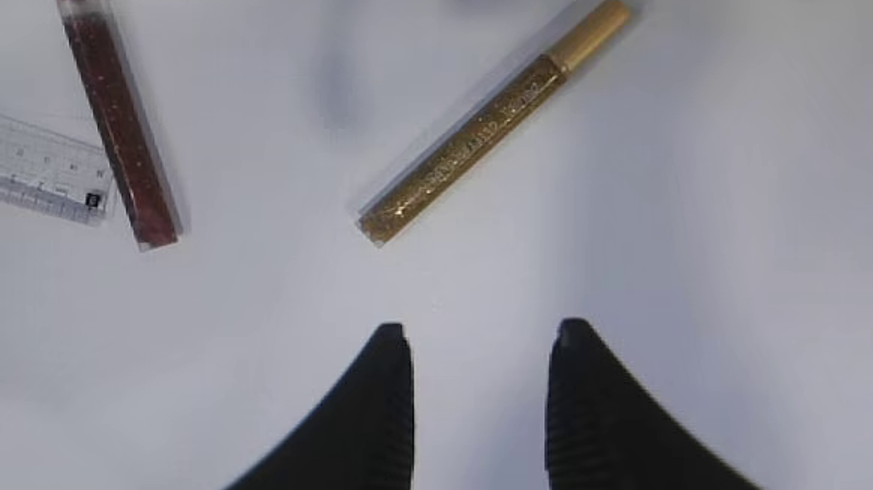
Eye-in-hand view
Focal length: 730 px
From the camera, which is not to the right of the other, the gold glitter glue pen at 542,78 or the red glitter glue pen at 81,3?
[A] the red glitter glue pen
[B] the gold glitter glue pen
A
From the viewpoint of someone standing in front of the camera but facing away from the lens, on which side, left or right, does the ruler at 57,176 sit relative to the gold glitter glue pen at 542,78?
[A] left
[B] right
A
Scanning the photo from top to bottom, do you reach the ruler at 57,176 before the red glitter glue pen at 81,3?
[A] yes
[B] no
B
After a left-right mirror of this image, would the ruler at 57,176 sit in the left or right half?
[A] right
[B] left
A
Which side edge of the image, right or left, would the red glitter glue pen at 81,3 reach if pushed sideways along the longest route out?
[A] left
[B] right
B
